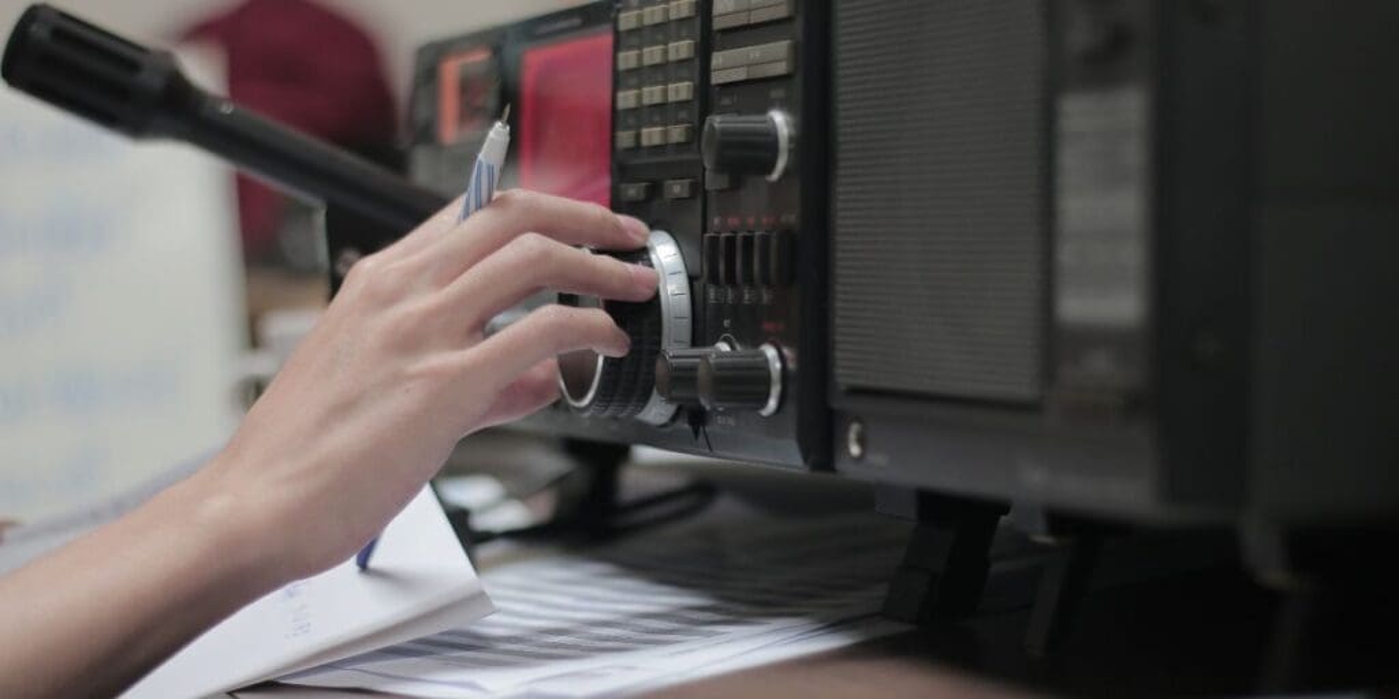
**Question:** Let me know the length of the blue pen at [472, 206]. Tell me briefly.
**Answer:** I'd put the blue pen at [472, 206] at 14.6 centimetres.

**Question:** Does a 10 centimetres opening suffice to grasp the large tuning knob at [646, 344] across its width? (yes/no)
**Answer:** yes

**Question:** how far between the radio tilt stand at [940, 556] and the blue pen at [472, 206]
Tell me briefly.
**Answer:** The distance is about 17.6 centimetres.

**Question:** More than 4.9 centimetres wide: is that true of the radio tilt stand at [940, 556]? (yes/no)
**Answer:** no

